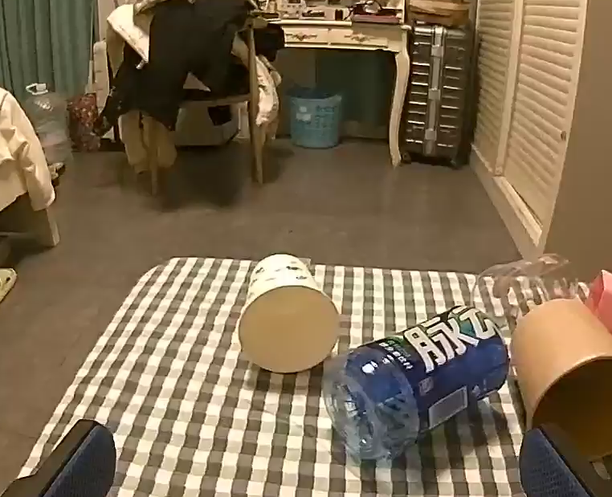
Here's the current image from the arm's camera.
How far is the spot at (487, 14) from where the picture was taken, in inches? 84.3 in
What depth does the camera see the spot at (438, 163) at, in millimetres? 2468 mm
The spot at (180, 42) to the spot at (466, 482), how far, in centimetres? 157.8 cm
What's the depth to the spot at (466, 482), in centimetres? 26.4 cm
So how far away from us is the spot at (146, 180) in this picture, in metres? 2.195 m
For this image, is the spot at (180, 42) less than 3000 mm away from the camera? Yes
